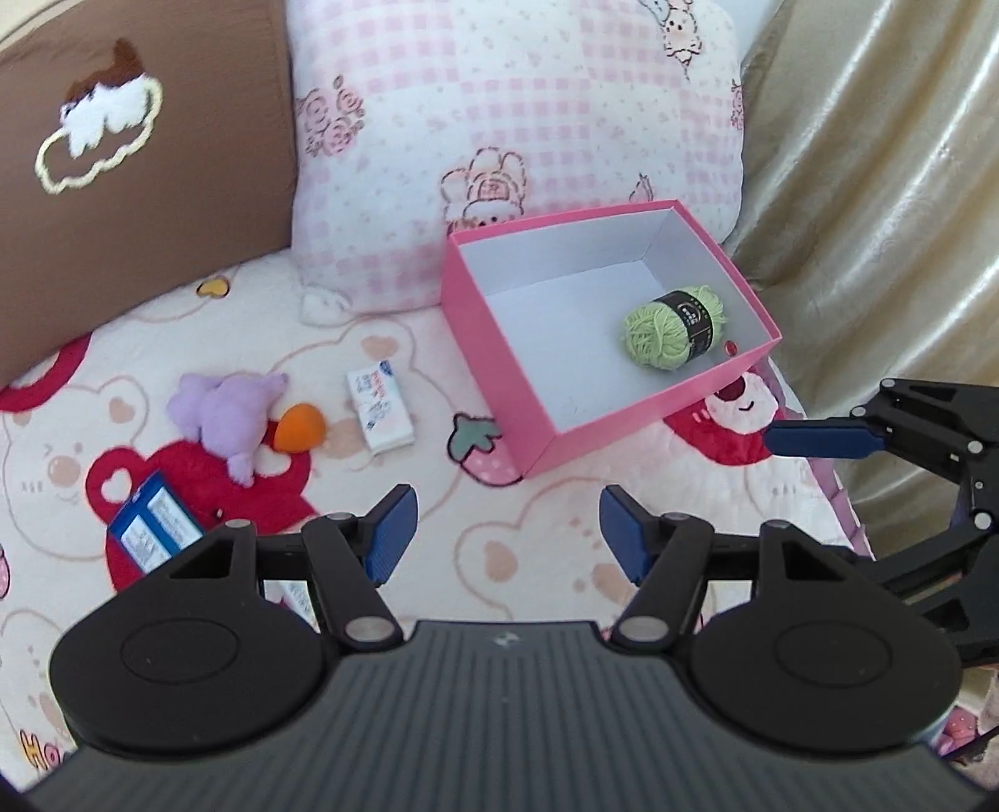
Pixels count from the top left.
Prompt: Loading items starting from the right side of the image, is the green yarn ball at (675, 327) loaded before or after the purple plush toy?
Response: before

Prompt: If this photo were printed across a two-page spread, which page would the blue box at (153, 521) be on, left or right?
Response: left

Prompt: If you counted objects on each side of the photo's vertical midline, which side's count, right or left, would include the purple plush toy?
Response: left

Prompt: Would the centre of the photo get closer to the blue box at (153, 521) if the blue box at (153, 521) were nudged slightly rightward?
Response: yes

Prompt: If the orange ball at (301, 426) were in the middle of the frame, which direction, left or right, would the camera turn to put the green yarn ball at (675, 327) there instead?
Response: right

